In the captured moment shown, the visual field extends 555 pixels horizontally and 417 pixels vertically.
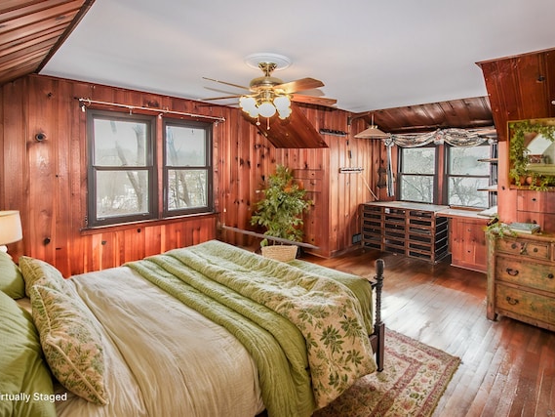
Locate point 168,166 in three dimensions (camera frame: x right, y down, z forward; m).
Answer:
(-1.40, -0.54, 4.52)

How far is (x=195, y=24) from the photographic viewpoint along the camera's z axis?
2.22 meters

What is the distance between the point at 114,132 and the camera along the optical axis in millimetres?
4098

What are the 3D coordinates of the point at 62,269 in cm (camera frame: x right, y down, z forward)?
(-228, 64, 379)

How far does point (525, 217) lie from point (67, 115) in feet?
15.7

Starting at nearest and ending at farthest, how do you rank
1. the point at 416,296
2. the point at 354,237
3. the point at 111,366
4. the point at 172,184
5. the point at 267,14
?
1. the point at 111,366
2. the point at 267,14
3. the point at 416,296
4. the point at 172,184
5. the point at 354,237

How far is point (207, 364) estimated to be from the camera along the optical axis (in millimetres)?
1569

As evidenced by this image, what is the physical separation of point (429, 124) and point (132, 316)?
5197mm

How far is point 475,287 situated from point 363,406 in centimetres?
271

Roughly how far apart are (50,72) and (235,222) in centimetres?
284

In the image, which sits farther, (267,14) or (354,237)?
(354,237)

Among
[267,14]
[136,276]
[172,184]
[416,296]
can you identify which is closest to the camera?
[267,14]

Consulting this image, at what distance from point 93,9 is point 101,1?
126mm

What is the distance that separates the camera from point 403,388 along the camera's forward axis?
232cm

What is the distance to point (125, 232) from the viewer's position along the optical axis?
4157 millimetres

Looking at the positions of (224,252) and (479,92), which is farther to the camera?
(479,92)

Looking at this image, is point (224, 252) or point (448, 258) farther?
point (448, 258)

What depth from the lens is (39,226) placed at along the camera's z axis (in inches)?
142

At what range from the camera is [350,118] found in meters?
5.59

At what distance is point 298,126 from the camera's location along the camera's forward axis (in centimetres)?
500

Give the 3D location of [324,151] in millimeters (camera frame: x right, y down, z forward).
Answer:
(719, -863, 5286)

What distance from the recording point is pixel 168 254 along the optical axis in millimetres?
3049

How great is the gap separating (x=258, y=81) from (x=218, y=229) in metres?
2.73
